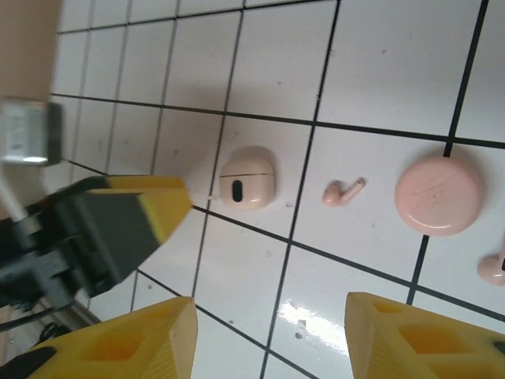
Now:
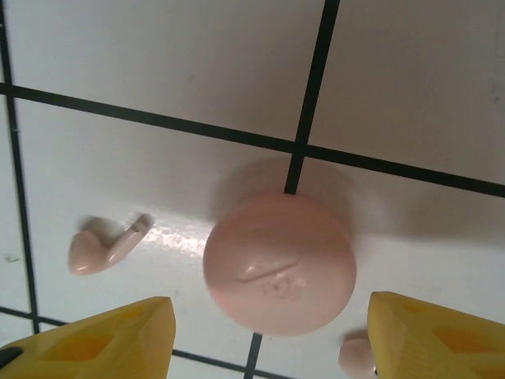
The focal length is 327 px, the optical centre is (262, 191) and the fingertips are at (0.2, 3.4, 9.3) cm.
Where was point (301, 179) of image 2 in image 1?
[452, 152]
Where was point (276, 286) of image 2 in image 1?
[434, 196]
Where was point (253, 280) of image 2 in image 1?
[421, 193]
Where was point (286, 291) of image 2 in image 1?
[440, 198]
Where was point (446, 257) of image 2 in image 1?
out of view
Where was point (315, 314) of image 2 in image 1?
[457, 215]
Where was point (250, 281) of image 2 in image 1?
[419, 193]
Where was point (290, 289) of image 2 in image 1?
[442, 197]
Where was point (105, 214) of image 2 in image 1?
[342, 178]
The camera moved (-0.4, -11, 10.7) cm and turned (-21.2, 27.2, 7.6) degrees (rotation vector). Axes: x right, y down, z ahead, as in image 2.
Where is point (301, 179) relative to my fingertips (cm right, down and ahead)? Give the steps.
Match in image 1: (452, 152)
Lens distortion: small
With the camera's turn undone = (452, 152) rotated by (21.2, -27.2, -7.6) degrees = (274, 16)
Parallax in y = 16 − 179 = -163 px
Pixels from centre = 16 − 191 = -175 px
Depth = (focal length × move down − pixels from centre × move ahead) ÷ parallax = (327 × (-11) − (-175) × 10.7) ÷ (-163) = (-3597 − (-1872.5)) ÷ (-163) = -1724.5 ÷ (-163) = 10.6 cm
Right of the camera = (x − centre x) × depth ÷ focal length = (301 − 262) × 10.6 ÷ 327 = 1.3 cm
Down from the camera = (y − centre y) × depth ÷ focal length = (179 − 191) × 10.6 ÷ 327 = -0.4 cm
Offset = (right, down, depth) − fingertips = (1.3, -0.4, 10.6) − (0.2, 3.4, 9.3) = (1.1, -3.8, 1.3) cm
Would closing now pinch that exact spot? no
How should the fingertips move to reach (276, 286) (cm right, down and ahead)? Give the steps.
Match in image 1: (434, 196)
Lens distortion: small
With the camera's turn undone = (434, 196) rotated by (21.2, -27.2, -7.6) degrees = (261, 63)
Parallax in y = 63 − 286 = -223 px
Pixels from centre = 63 − 191 = -128 px
Depth = (focal length × move down − pixels from centre × move ahead) ÷ parallax = (327 × (-11) − (-128) × 10.7) ÷ (-223) = (-3597 − (-1369.6)) ÷ (-223) = -2227.4 ÷ (-223) = 10.0 cm
Right of the camera = (x − centre x) × depth ÷ focal length = (276 − 262) × 10.0 ÷ 327 = 0.4 cm
Down from the camera = (y − centre y) × depth ÷ focal length = (286 − 191) × 10.0 ÷ 327 = 2.9 cm
Offset = (right, down, depth) − fingertips = (0.4, 2.9, 10.0) − (0.2, 3.4, 9.3) = (0.2, -0.5, 0.7) cm
Would closing now pinch that exact spot? maybe
